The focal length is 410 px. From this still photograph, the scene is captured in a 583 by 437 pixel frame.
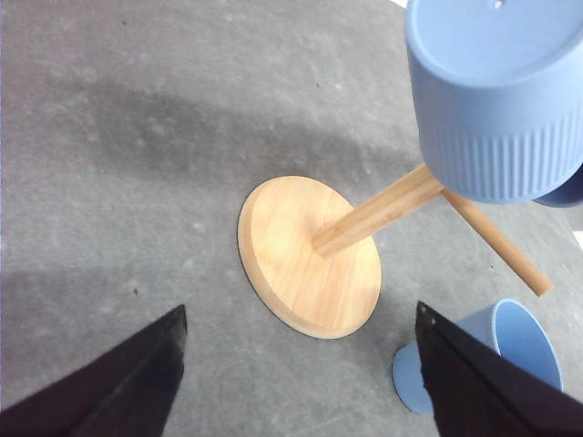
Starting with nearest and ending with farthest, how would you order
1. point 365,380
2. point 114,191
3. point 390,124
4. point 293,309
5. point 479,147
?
1. point 479,147
2. point 114,191
3. point 293,309
4. point 365,380
5. point 390,124

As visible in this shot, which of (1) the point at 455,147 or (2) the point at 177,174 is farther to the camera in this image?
(2) the point at 177,174

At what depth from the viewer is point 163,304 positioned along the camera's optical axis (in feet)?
0.91

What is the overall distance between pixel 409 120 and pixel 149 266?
1.519ft

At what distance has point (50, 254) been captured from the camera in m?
0.25

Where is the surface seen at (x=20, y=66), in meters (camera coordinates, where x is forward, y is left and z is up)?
(0.293, 0.200, 0.108)

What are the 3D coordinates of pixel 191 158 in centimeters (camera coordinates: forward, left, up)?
(34.5, 9.3, 4.9)

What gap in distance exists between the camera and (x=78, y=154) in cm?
29.0

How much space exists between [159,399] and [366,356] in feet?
0.93

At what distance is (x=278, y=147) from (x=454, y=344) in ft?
1.11

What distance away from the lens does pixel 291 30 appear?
1.762 feet

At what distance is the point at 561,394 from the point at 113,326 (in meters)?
0.24

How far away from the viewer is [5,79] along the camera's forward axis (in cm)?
28.2

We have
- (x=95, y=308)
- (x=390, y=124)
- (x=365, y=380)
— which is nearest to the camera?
(x=95, y=308)

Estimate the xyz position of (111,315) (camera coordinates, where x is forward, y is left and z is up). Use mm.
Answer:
(254, 117, -60)

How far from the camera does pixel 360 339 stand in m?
0.36

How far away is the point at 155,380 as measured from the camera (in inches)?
3.88

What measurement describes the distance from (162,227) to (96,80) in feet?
0.43

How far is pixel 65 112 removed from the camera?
29.8 centimetres

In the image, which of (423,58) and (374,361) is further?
(374,361)

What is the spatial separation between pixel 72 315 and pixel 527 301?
56.0cm

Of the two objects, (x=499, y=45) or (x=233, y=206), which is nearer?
(x=499, y=45)

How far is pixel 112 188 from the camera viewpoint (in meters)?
0.29
